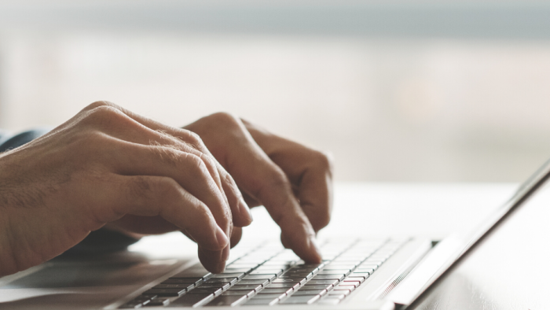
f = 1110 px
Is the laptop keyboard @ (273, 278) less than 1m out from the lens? Yes
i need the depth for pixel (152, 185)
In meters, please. 0.569m
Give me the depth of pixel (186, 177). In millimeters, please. 579mm
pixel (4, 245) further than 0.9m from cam No
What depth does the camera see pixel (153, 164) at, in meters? 0.576m
